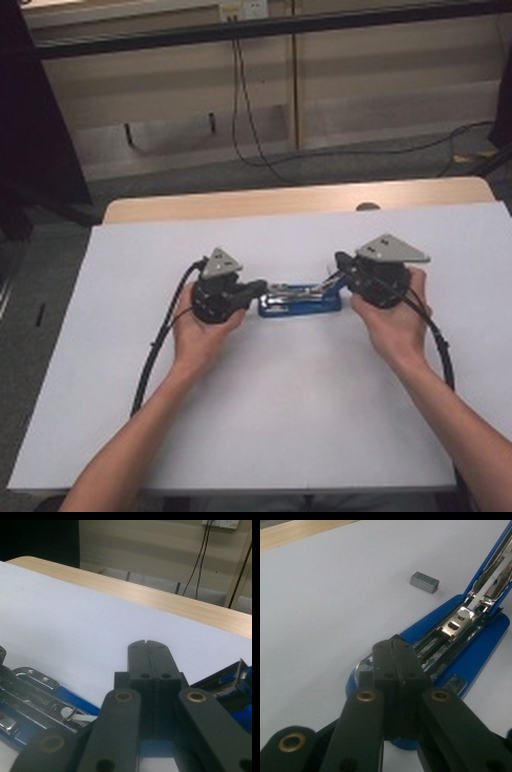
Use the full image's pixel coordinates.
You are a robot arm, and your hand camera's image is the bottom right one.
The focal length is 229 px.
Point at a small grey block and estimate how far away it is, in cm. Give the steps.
Location: (424, 581)
Opposite edges: (411, 576), (437, 588)
Size in the image = √((437 − 411)² + (588 − 576)²) = 29 px
Actual size ≈ 2.6 cm
Distance = focal length × actual size / size in the image = 229 × 2.6 / 29 = 20.5 cm
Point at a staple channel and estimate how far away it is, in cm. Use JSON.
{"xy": [452, 625], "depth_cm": 14.1}
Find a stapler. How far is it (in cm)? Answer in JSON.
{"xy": [461, 641], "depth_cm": 13.6}
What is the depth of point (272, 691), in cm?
13.5
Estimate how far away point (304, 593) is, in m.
0.197
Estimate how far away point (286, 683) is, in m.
0.140
